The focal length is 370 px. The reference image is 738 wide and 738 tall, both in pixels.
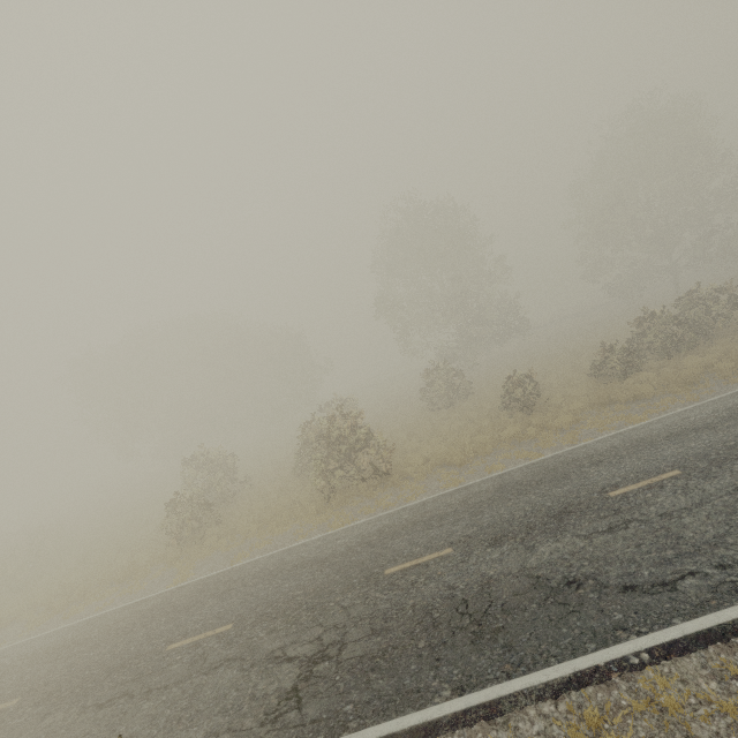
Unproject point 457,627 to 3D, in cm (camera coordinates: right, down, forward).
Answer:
(163, 479, 683)

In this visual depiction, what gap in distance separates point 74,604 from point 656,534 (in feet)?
66.9

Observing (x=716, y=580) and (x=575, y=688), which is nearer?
(x=575, y=688)

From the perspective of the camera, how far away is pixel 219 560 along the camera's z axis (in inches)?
560

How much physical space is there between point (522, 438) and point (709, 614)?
9936 mm

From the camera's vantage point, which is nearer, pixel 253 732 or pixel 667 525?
pixel 253 732

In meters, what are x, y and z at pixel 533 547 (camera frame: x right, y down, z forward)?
(3.65, 3.95, 8.19)

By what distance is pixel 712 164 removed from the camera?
3198cm

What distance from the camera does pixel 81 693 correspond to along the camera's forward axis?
8.78m

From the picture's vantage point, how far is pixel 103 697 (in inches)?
330

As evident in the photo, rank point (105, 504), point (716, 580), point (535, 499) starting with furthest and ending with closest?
point (105, 504)
point (535, 499)
point (716, 580)

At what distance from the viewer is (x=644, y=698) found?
490 centimetres

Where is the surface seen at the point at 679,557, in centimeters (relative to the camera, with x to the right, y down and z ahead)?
(557, 338, 661)

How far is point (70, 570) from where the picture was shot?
1936cm

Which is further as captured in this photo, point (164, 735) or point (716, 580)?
point (164, 735)

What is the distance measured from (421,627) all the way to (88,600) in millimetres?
14963

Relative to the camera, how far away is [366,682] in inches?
253

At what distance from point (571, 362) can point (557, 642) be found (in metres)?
22.2

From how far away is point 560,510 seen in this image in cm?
913

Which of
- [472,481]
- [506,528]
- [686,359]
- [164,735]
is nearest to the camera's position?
[164,735]

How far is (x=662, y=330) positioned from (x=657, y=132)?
2689 cm
